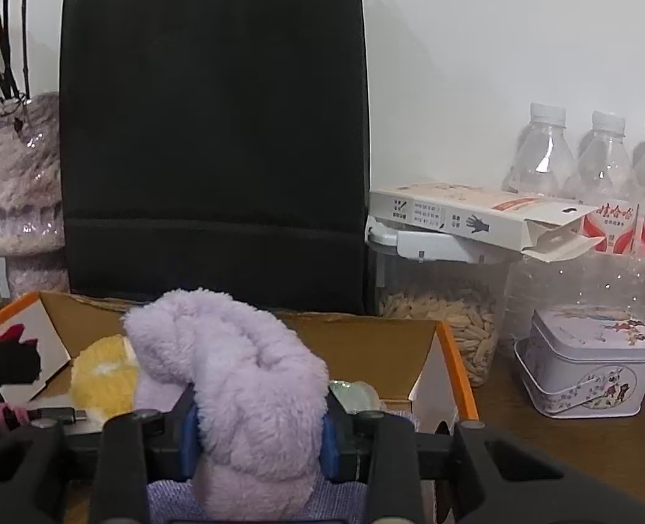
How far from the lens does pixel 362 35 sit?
0.887 feet

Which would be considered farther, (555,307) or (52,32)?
(52,32)

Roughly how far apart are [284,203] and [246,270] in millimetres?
59

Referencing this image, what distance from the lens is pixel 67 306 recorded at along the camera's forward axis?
1.121ft

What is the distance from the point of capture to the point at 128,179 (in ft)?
1.107

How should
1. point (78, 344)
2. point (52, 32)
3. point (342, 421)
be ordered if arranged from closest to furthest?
1. point (342, 421)
2. point (78, 344)
3. point (52, 32)

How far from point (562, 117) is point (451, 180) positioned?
0.120 m

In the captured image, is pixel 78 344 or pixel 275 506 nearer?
pixel 275 506

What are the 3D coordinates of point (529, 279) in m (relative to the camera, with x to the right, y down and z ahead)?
(0.176, 0.013, 0.367)

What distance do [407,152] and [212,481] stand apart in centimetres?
35.4

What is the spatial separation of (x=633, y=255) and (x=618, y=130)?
109mm

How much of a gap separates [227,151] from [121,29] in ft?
0.440

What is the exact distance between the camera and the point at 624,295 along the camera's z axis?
0.356m

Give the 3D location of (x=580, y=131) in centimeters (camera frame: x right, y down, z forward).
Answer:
(24.1, -12.1, 37.1)

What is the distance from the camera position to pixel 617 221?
0.345 metres

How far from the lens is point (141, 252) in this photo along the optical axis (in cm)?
35.2

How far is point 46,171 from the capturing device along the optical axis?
35.5 centimetres

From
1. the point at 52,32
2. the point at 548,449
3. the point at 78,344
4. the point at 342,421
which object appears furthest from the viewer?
the point at 52,32

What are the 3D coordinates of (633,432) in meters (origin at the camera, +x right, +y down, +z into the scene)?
(0.247, 0.125, 0.284)

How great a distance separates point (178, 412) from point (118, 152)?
0.940 feet

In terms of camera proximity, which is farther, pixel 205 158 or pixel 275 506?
pixel 205 158

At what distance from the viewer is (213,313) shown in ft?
0.488

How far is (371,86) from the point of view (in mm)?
396
